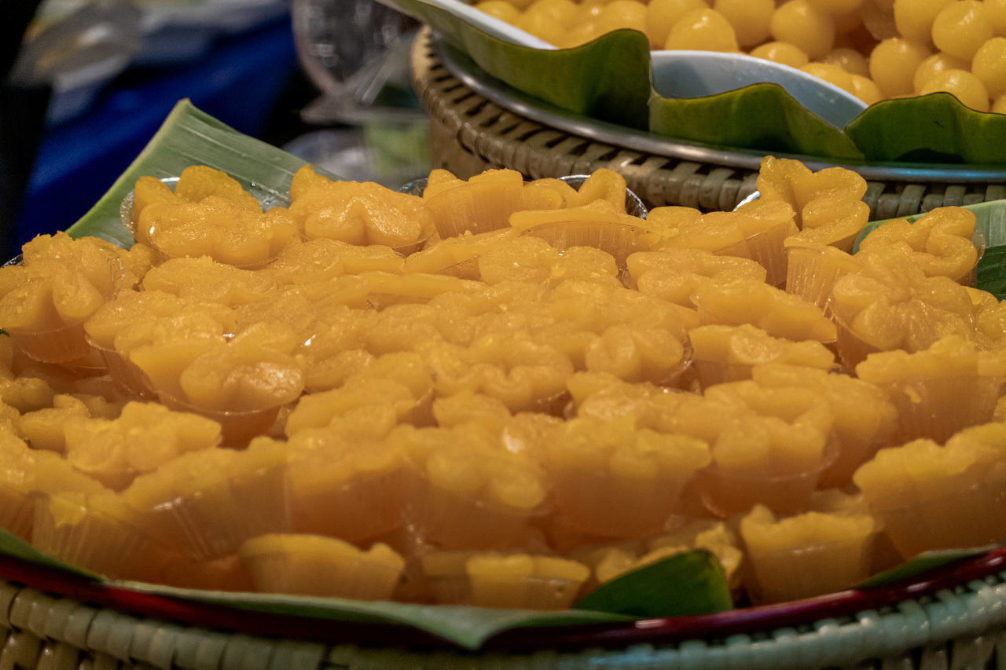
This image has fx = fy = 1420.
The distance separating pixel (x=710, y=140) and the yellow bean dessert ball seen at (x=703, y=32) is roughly 7.2 centimetres.
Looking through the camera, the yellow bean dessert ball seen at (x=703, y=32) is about 57.5 centimetres away.
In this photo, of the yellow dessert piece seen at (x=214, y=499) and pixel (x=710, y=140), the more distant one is pixel (x=710, y=140).
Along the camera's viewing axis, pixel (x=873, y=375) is 36.4 centimetres out.
